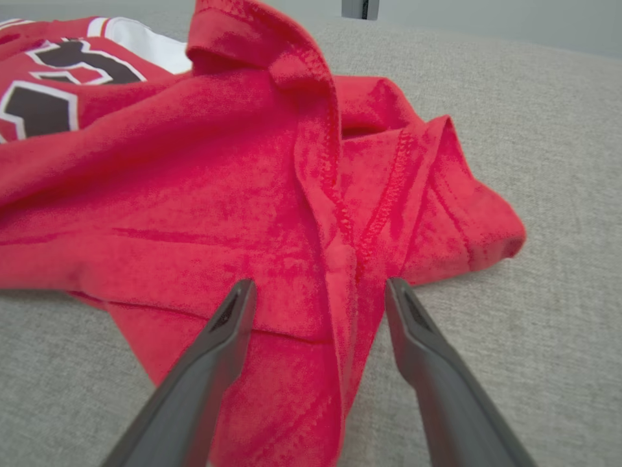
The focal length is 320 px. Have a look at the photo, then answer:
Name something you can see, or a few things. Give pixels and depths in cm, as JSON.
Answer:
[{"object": "jersey", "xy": [158, 195], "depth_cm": 12.4}]

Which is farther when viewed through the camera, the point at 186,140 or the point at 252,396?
the point at 186,140

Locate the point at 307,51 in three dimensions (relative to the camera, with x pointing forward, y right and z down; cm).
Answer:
(11.5, -0.1, -6.3)

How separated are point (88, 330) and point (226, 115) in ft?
0.298

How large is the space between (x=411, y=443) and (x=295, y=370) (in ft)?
0.132

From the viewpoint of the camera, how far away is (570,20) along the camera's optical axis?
1.554 ft

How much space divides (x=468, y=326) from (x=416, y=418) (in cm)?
3.7

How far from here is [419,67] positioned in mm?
215

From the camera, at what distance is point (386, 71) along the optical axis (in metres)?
0.211

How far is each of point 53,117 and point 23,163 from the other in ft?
0.064

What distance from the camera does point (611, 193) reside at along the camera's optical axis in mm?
144

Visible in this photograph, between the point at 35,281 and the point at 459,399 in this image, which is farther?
the point at 35,281

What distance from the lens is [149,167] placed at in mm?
123

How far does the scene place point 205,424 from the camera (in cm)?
6.4

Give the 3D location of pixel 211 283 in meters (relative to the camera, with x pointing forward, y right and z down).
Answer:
(0.112, -0.035, 0.018)

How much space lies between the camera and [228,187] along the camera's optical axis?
12.5 centimetres

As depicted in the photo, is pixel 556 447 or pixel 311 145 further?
pixel 311 145

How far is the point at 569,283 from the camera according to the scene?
0.117m
